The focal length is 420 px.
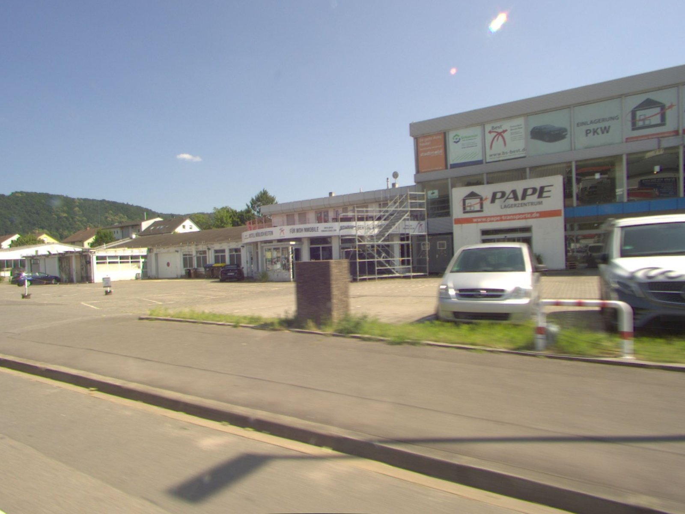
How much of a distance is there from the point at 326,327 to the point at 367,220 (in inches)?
892

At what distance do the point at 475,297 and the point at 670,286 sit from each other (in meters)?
2.62

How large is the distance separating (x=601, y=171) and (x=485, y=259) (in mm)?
27832

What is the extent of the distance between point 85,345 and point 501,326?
6.97 m

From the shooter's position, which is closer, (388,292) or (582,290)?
(582,290)

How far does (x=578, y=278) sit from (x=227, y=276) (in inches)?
929

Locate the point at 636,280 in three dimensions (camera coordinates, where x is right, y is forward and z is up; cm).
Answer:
(420, 631, -33)

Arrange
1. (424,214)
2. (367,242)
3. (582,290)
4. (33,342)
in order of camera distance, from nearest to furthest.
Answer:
(33,342)
(582,290)
(424,214)
(367,242)

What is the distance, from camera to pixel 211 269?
44154 millimetres

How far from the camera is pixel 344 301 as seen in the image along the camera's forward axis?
7.79 m

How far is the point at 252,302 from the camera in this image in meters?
14.9

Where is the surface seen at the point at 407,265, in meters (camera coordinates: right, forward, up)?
(4.82, 31.71, -0.65)

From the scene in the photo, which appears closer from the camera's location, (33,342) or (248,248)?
(33,342)

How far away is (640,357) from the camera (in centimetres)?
530

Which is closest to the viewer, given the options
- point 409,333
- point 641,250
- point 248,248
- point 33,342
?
point 409,333

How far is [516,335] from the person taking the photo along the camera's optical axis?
6217 mm

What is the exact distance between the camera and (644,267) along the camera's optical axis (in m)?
6.52

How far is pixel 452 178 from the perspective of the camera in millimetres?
30809

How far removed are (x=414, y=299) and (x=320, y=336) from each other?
8769mm

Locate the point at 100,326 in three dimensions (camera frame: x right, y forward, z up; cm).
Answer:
(-517, 864, -142)

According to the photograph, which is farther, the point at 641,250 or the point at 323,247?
the point at 323,247

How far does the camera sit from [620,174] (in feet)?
92.0

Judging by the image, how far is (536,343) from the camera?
19.3 feet
